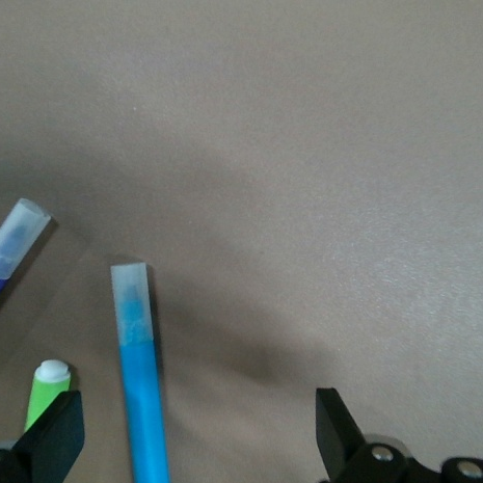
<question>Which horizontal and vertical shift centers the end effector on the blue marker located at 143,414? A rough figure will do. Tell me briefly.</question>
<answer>The offset is 24 millimeters left and 11 millimeters down.</answer>
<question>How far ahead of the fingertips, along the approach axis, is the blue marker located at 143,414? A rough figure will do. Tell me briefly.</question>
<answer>Approx. 7 millimeters.</answer>
